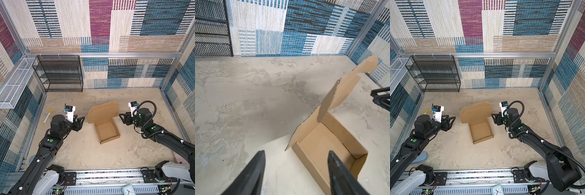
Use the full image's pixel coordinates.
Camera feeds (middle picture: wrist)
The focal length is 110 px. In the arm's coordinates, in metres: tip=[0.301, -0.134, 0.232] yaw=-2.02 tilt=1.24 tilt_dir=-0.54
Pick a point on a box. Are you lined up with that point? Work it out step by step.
Box: at (328, 145)
Spot straight below the gripper: (272, 186)
Offset right in the picture ≈ 0.158 m
Offset up in the picture ≈ 0.097 m
Picture right, in the arm's axes = (cos(yaw), sin(yaw)) = (cos(-2.02), sin(-2.02)) = (-0.434, -0.901)
Picture up, in the arm's axes = (-sin(yaw), cos(yaw)) = (0.901, -0.434)
Move = offset right × picture right + offset up × picture up = 0.158 × (-0.434, -0.901) + 0.097 × (0.901, -0.434) = (0.019, -0.184) m
Target = tip + move = (0.301, -0.134) + (0.019, -0.184) = (0.320, -0.318) m
Distance to move = √(0.019² + (-0.184)²) = 0.185 m
Lined up (within 0.02 m)? 0.185 ≥ 0.02, so no
